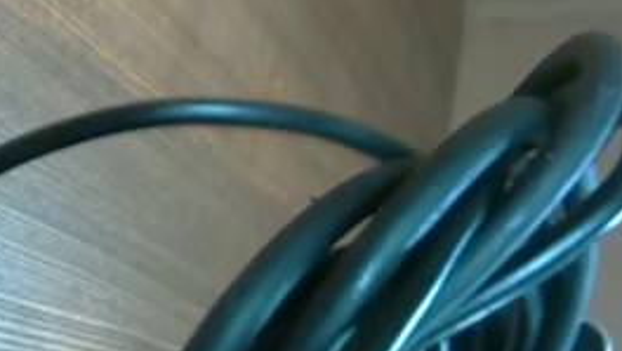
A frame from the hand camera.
How far off is the spot at (484, 5) from the spot at (385, 85), in cm? Round it. Number only.
32
What is the distance between the spot at (286, 288) and the spot at (514, 175), measured point to point, in cm? Round it. Number only.
3
Estimate the true distance between the spot at (126, 260) and the spot at (272, 330). Answer in cm. Round it. Number only.
32
Which one is more in the foreground, the spot at (484, 5) or the spot at (272, 330)?
spot at (272, 330)
Is it more than 4 centimetres from the camera to the spot at (286, 288)?
Yes.
Give me the range from the camera to the spot at (126, 260). Answer in cm. Round it. Number only.
39
